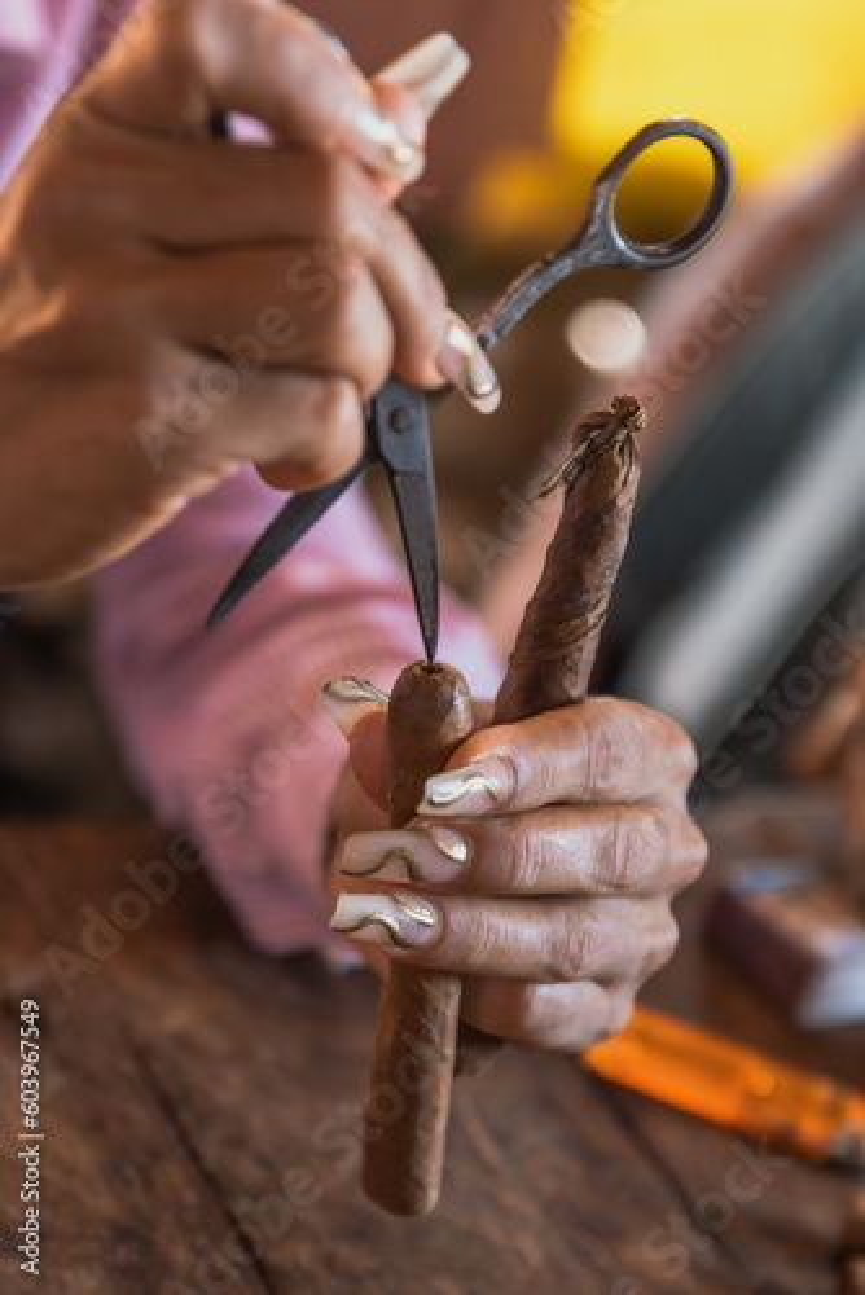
the scissors at (x=493, y=325) length estimate:
6 inches
camera range to the scissors at (x=493, y=325):
20 inches
